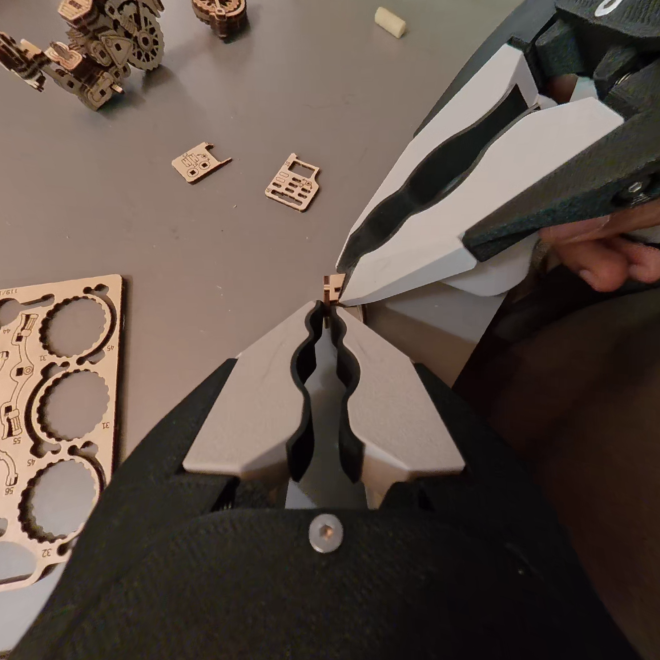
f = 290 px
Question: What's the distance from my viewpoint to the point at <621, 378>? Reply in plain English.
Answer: Close to 12.2 cm.

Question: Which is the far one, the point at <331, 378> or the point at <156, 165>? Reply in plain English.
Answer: The point at <156, 165> is further away.

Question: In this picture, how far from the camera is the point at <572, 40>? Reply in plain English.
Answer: Depth: 8.8 cm.

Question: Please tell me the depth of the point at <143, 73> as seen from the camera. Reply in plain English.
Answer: Depth: 21.9 cm.

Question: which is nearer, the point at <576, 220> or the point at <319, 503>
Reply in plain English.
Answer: The point at <576, 220> is nearer.

